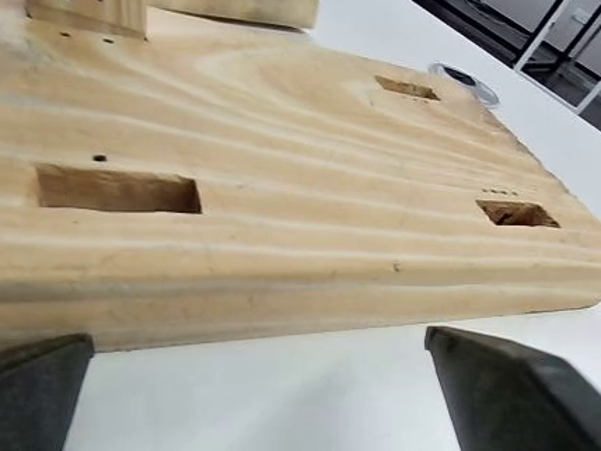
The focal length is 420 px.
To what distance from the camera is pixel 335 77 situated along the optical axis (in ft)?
0.707

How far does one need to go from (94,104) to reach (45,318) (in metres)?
0.066

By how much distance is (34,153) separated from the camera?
0.103 metres

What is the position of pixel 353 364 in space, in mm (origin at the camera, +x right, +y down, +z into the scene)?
(17, 45, 134)

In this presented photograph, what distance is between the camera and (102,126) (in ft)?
0.393

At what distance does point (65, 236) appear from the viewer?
0.088 meters

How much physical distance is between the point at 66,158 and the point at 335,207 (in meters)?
0.075

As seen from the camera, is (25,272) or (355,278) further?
(355,278)

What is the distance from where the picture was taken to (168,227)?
10.1cm

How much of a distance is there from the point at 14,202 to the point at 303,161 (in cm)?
8.6

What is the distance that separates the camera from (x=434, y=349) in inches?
3.64

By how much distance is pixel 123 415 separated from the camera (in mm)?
96

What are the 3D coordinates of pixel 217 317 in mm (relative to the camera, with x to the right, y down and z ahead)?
(-22, 25, 111)

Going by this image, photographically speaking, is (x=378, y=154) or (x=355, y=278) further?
(x=378, y=154)

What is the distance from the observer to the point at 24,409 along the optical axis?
2.53 inches

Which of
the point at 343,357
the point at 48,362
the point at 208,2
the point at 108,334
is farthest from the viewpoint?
the point at 208,2

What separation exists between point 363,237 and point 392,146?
0.069m

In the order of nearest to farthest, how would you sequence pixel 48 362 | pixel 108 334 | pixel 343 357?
1. pixel 48 362
2. pixel 108 334
3. pixel 343 357

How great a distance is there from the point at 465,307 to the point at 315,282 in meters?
0.079

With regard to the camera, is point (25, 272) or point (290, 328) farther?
point (290, 328)

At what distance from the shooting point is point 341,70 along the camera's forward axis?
225mm

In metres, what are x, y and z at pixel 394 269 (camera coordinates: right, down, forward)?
(0.028, 0.013, 0.127)
